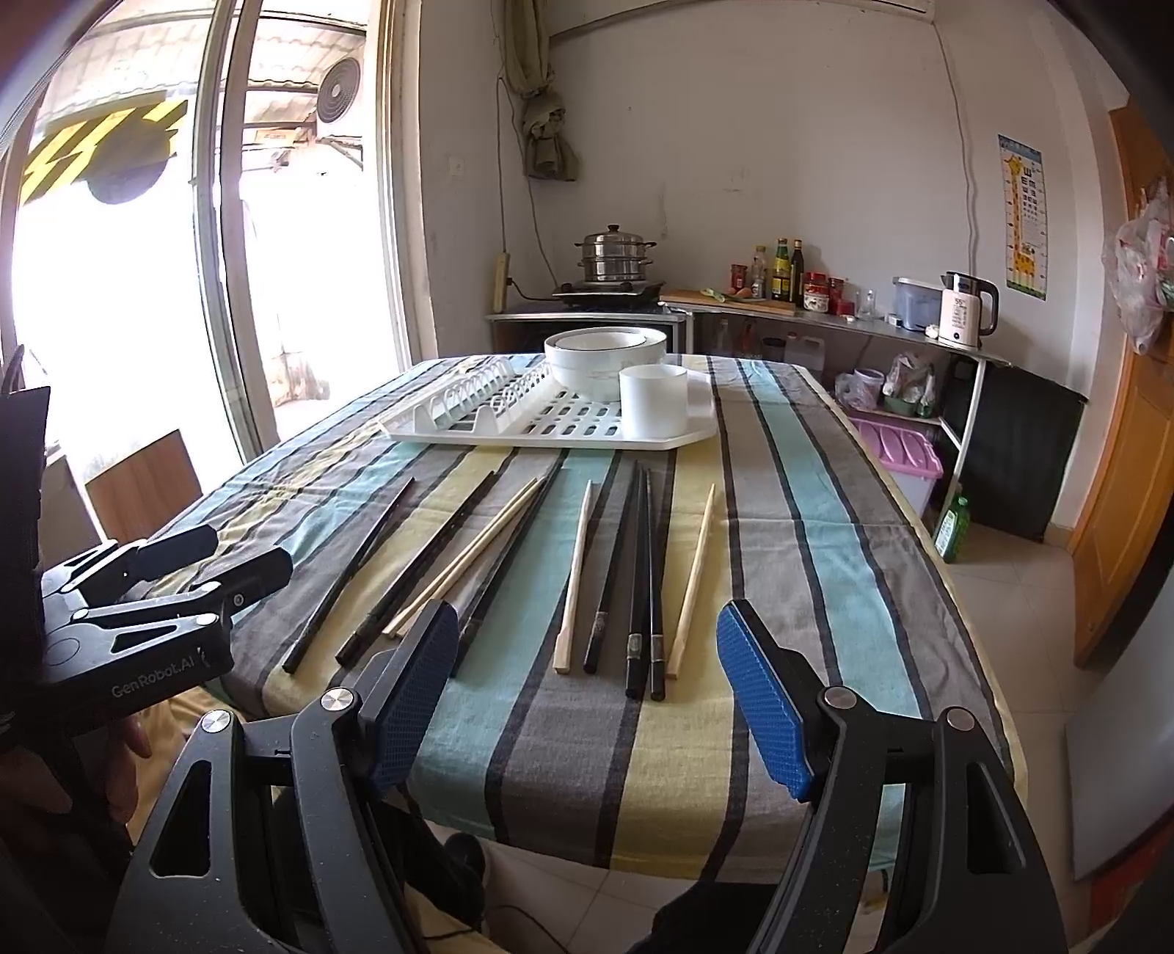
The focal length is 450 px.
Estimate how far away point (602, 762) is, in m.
0.170
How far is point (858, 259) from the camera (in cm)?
132.6
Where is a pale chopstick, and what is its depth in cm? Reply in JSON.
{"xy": [703, 538], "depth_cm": 30.5}
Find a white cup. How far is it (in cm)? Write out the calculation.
Location: (654, 392)
Edges: (621, 401), (687, 401)
Apparent size = 687 − 621 = 66 px
Actual size ≈ 6.4 cm
Distance from the camera = focal length × actual size ÷ apparent size = 450 × 6.4 ÷ 66 = 43.6 cm
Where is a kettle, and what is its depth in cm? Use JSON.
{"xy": [955, 323], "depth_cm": 94.5}
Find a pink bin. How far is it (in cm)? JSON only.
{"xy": [907, 455], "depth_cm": 123.2}
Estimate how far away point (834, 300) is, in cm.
137.9
